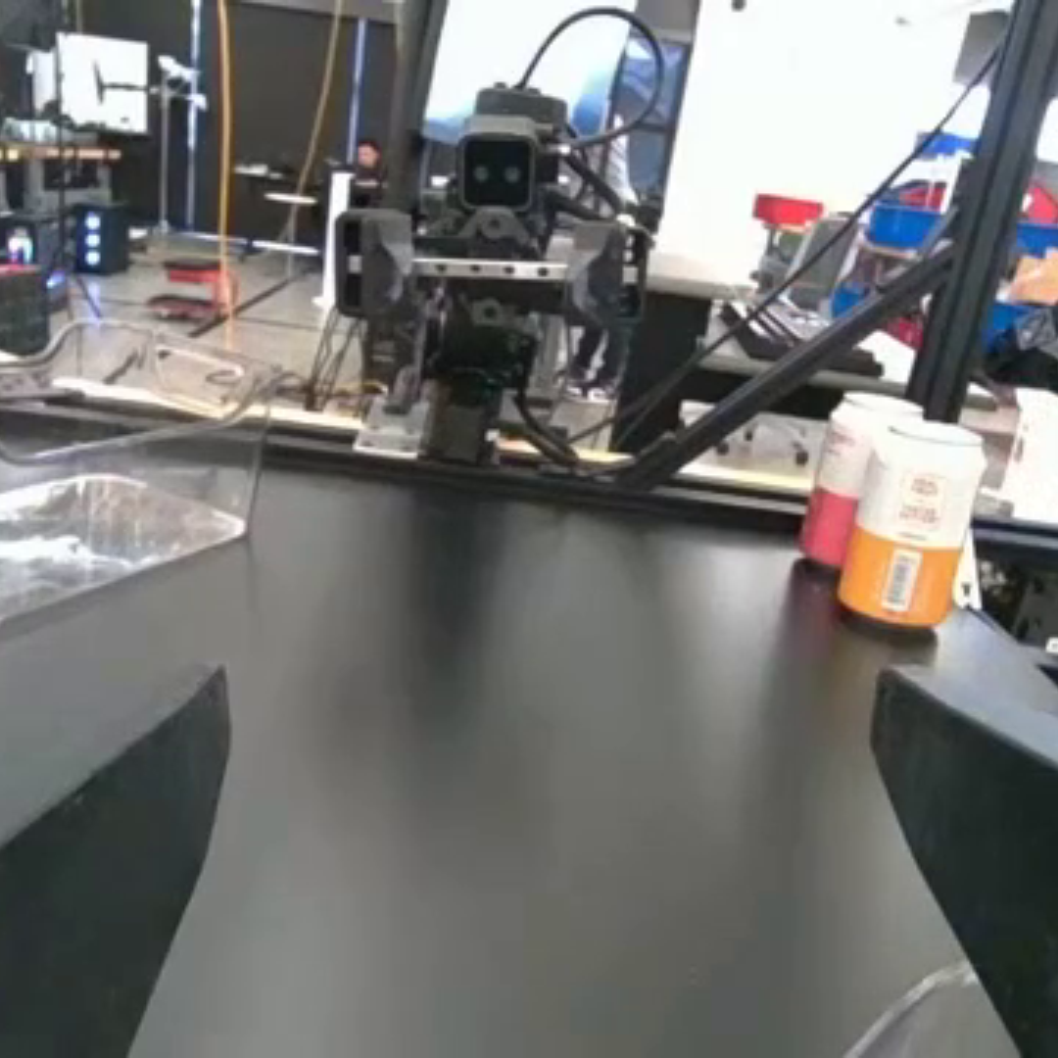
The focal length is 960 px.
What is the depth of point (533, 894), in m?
0.349
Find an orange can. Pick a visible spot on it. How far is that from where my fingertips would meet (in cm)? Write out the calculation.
Where the fingertips would meet: at (572, 704), depth: about 11.0 cm
Orange can: at (930, 454), depth: about 60.0 cm
Forward = object depth - fingertip depth = 60.0 - 11.0 = 49.0 cm
Right of the fingertips: about 27.2 cm
Down from the fingertips: about -7.2 cm
Total distance = sqrt(forward^2 + right^2 + down^2) = sqrt(49.0^2 + 27.2^2 + (-7.2)^2) = 56.5 cm
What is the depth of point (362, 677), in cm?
48.2
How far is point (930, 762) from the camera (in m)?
0.099
